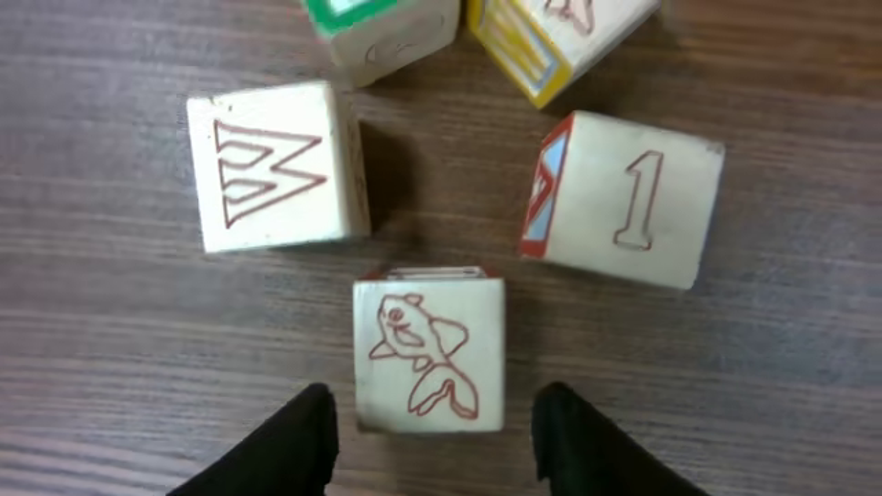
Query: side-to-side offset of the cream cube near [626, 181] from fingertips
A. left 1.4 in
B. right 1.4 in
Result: B
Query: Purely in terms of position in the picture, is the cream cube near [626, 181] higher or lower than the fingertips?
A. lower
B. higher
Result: B
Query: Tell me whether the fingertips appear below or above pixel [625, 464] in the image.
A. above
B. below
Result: A
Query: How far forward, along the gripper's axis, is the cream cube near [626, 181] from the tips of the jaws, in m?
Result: 0.012 m
